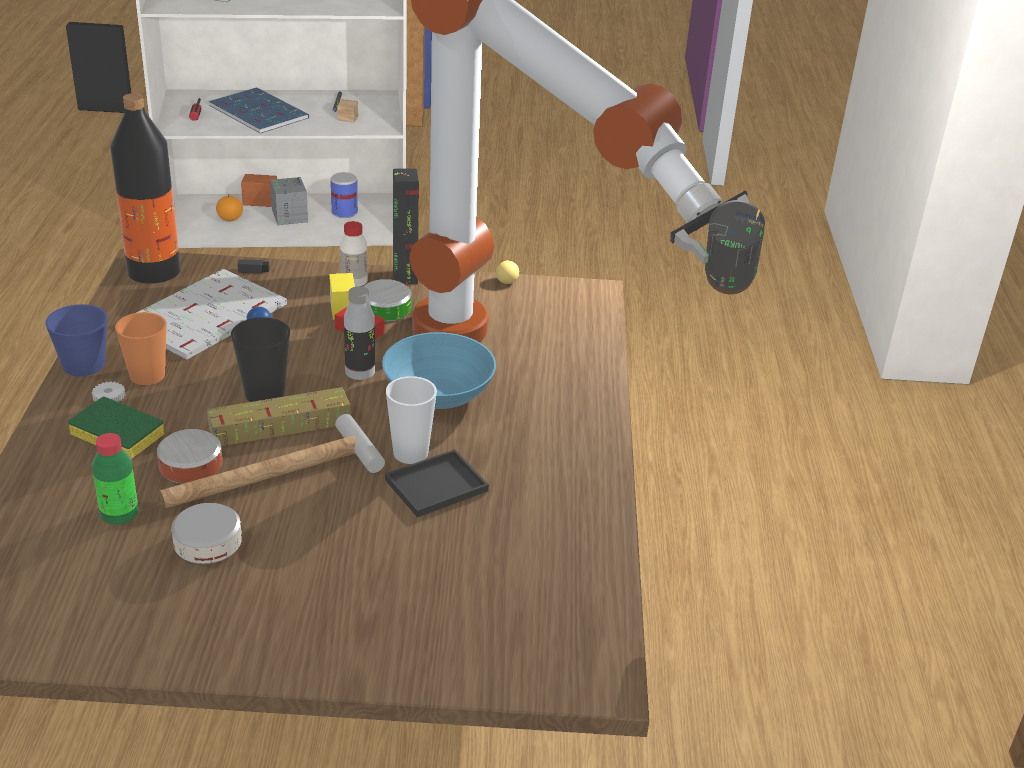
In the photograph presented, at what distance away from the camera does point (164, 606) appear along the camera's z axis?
1576mm

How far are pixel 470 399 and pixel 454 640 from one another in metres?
0.452

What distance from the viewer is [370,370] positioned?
198.7cm

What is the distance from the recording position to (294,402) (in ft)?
6.136

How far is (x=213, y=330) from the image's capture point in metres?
2.060

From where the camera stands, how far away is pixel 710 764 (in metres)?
2.192

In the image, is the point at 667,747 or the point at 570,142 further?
the point at 570,142

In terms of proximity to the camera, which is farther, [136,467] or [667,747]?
[667,747]

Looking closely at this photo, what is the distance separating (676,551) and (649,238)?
1313mm

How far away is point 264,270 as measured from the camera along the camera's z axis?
2.229m

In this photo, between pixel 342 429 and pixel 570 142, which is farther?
pixel 570 142

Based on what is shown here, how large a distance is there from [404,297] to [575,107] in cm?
46.0

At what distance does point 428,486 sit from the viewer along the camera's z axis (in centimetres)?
178.3

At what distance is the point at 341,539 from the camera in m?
1.690

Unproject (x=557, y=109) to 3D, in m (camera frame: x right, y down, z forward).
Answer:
(0.154, -0.926, 4.422)

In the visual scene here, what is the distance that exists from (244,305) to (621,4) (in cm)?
362.2

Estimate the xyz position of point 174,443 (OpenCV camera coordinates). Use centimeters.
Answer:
(-45.8, 8.1, 178.0)
